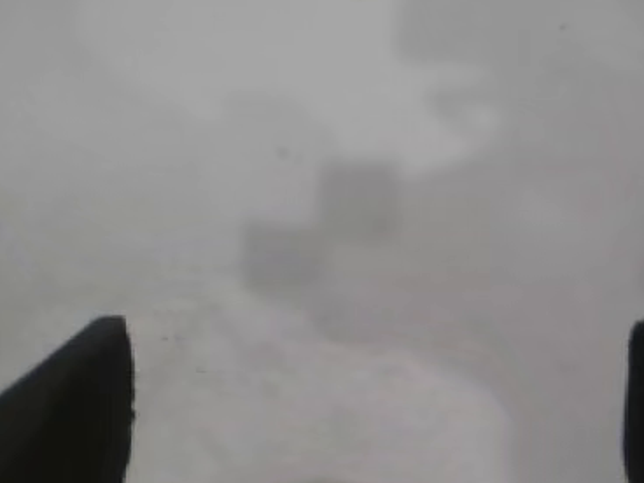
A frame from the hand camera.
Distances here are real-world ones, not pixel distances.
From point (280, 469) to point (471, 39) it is 14.3 cm.
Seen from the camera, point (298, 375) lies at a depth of 28.1 cm.
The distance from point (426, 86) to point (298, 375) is 9.6 cm.
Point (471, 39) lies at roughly 25.8 cm from the camera.
